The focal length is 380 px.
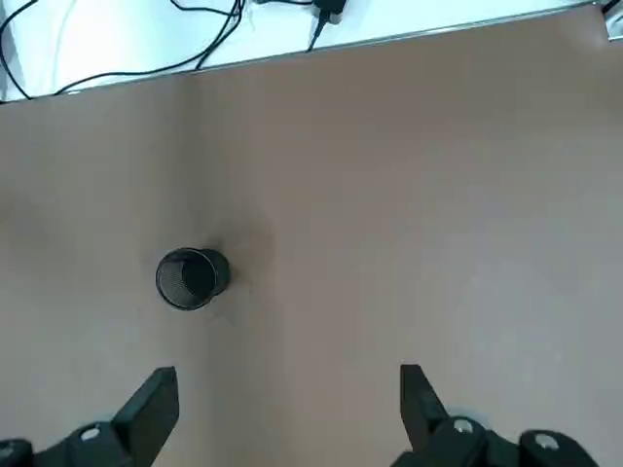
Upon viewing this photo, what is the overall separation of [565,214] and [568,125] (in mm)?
147

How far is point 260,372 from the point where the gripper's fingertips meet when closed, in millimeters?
501

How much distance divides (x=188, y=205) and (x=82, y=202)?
0.603 ft

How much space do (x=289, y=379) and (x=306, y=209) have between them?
0.925 ft

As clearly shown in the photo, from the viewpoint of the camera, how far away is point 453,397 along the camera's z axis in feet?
1.999

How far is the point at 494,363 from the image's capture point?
0.609 meters

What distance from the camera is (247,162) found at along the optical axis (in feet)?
2.065

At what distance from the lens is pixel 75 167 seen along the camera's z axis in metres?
0.638

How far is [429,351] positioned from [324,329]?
0.175 metres

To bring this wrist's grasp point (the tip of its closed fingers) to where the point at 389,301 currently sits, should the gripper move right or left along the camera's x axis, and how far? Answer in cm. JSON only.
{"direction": "right", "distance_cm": 13.4}

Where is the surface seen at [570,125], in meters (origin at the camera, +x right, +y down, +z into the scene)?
(0.423, -0.179, 0.612)

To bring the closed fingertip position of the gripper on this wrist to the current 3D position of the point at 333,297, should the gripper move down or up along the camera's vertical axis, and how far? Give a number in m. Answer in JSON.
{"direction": "down", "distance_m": 0.047}

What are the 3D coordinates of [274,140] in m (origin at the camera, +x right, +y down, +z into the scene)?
(-0.065, -0.158, 0.629)

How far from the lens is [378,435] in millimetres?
611

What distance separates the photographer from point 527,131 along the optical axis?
0.615 m

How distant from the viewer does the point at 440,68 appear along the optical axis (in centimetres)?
62.3

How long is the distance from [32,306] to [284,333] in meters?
0.432

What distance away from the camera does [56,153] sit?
2.100ft

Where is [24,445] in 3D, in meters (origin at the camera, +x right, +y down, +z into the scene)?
(-0.073, 0.053, 0.096)

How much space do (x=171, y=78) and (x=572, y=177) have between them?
68.7 cm

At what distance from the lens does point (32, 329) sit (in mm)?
633

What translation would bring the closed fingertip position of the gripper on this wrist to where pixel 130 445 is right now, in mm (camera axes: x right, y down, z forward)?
(-43, 5, -50)
